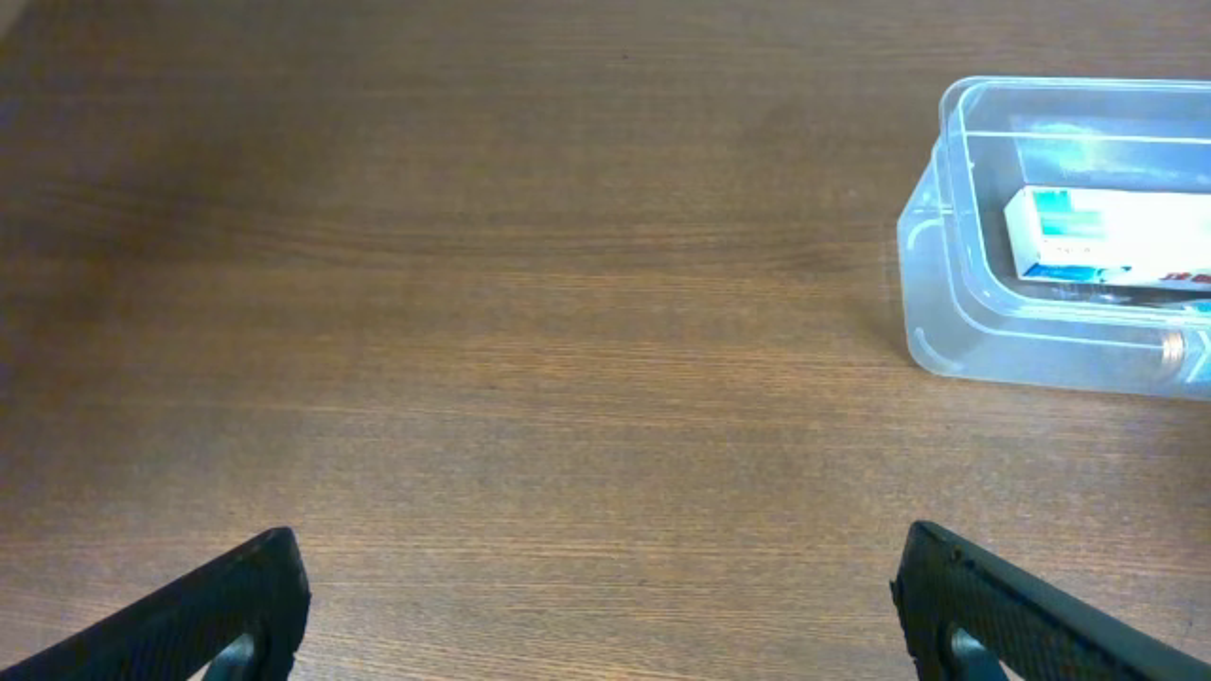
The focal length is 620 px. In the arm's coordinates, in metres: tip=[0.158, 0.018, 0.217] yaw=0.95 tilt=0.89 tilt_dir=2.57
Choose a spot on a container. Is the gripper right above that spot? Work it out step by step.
Container: at (1079, 133)
Where the gripper would land: (629, 606)
Error right in the image ~ 0.248 m
Error up in the image ~ 0.234 m
Image right, in the arm's axes = (cos(yaw), sin(yaw)) = (cos(0.95), sin(0.95)) = (0.582, 0.813)
Image up, in the arm's axes = (-sin(yaw), cos(yaw)) = (-0.813, 0.582)
Move = error right * image right + error up * image up = 0.248 * (0.582, 0.813) + 0.234 * (-0.813, 0.582) = (-0.046, 0.338) m
Target = tip + move = (0.158, 0.018) + (-0.046, 0.338) = (0.112, 0.356) m
Length of the move = sqrt((-0.046)**2 + 0.338**2) = 0.341 m
Lined up (within 0.02 m)? 0.341 >= 0.02, so no
